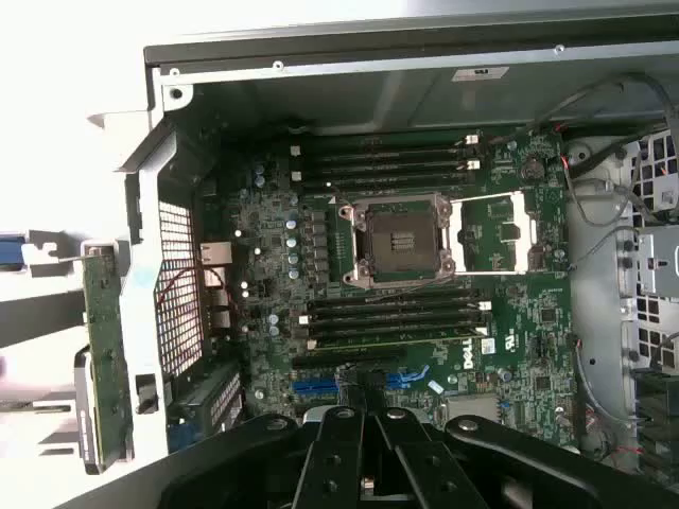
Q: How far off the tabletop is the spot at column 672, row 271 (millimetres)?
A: 95 mm.
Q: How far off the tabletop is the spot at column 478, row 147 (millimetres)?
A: 33 mm.
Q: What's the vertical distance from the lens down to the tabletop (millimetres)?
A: 368 mm.
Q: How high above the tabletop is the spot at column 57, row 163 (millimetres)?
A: 0 mm.
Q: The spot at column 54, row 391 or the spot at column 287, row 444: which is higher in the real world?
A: The spot at column 287, row 444.
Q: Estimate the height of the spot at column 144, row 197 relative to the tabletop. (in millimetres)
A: 151 mm.
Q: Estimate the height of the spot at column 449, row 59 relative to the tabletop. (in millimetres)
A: 164 mm.
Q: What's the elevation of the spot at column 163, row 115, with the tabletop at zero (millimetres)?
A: 164 mm.
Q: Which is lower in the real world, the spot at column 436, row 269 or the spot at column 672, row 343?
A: The spot at column 436, row 269.
